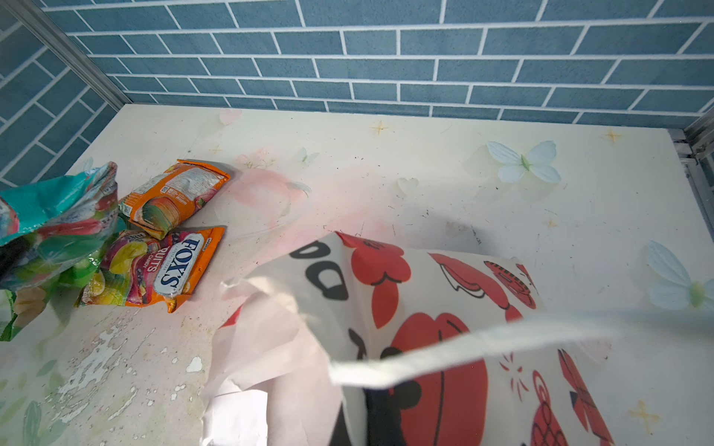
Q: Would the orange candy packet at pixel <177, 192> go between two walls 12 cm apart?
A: yes
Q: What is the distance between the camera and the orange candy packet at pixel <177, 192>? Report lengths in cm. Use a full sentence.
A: Seen from the camera, the orange candy packet at pixel <177, 192> lies at a depth of 39 cm.
